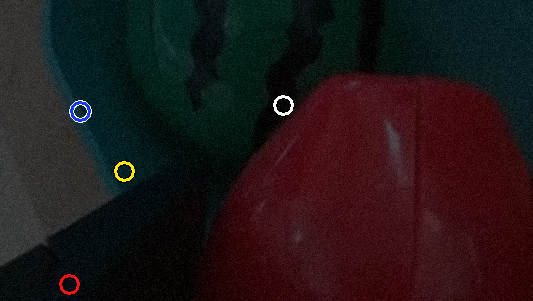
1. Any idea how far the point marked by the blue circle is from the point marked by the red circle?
2.7 inches
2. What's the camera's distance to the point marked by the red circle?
2.7 inches
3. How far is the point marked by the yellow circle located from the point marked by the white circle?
1.3 inches
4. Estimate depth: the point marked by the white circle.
5.1 inches
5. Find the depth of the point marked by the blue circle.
5.2 inches
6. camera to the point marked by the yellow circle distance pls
5.1 inches
